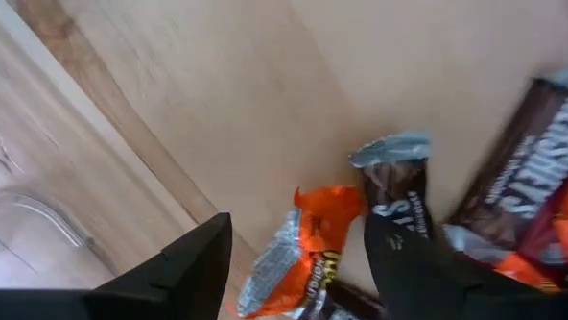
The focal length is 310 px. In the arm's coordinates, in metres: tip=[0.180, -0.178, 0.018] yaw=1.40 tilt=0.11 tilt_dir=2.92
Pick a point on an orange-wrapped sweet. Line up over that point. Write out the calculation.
Orange-wrapped sweet: pixel (300, 254)
Going straight down, the gripper lands at: (299, 217)
Gap right in the image ≈ 0.001 m
Gap up in the image ≈ -0.015 m
Image right, in the arm's axes = (cos(yaw), sin(yaw)) = (cos(1.40), sin(1.40)) = (0.170, 0.985)
Image up, in the arm's axes = (-sin(yaw), cos(yaw)) = (-0.985, 0.170)
Move = gap right · image right + gap up · image up = 0.001 · (0.170, 0.985) + (-0.015) · (-0.985, 0.170) = (0.015, -0.002) m
Target = tip + move = (0.180, -0.178) + (0.015, -0.002) = (0.195, -0.180) m
Distance to move = √(0.015² + (-0.002)²) = 0.015 m
Lined up to begin with (within 0.02 m)? 0.015 < 0.02, so yes
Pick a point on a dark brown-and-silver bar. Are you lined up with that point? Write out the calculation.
Dark brown-and-silver bar: pixel (396, 193)
Going straight down, the gripper lands at: (299, 217)
Gap right in the image ≈ 0.040 m
Gap up in the image ≈ 0.007 m
Image right, in the arm's axes = (cos(yaw), sin(yaw)) = (cos(1.40), sin(1.40)) = (0.170, 0.985)
Image up, in the arm's axes = (-sin(yaw), cos(yaw)) = (-0.985, 0.170)
Move = gap right · image right + gap up · image up = 0.040 · (0.170, 0.985) + 0.007 · (-0.985, 0.170) = (0.000, 0.041) m
Target = tip + move = (0.180, -0.178) + (0.000, 0.041) = (0.180, -0.137) m
Distance to move = √(0.000² + 0.041²) = 0.041 m
Lined up (within 0.02 m)? 0.041 ≥ 0.02, so no
